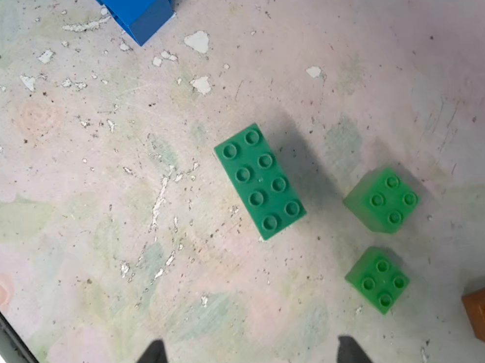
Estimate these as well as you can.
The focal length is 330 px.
1. Moving forward 2.2 in along where it's aimed, does the hand stay short of the loose green bricks at pixel (260, 181)? True or false?
True
